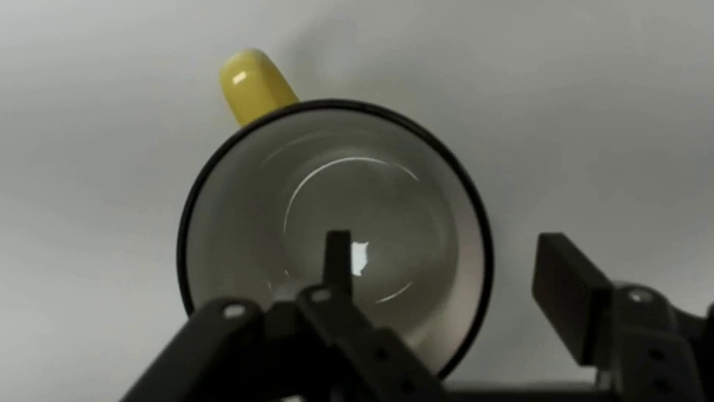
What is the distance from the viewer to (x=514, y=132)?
0.24 metres

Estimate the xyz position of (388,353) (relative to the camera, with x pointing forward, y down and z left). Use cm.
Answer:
(9.7, 2.7, -0.5)

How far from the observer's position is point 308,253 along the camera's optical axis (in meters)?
0.23

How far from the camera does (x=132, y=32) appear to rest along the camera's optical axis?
256mm

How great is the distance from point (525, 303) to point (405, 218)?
2.62 inches

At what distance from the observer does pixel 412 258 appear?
0.750ft

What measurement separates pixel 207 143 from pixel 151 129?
0.03 m

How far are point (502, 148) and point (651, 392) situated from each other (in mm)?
162

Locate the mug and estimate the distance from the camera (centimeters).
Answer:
(381, 204), 22.9 centimeters

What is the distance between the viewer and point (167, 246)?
0.26m

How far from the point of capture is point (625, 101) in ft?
0.76

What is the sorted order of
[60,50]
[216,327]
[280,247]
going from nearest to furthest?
[216,327] → [280,247] → [60,50]

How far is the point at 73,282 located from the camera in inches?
10.58

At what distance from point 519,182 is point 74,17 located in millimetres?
218

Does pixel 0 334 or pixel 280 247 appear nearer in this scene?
pixel 280 247

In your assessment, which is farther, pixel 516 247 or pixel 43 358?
pixel 43 358

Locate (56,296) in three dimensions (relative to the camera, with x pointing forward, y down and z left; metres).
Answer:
(0.270, 0.047, 0.148)

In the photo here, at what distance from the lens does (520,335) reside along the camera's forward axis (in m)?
0.24
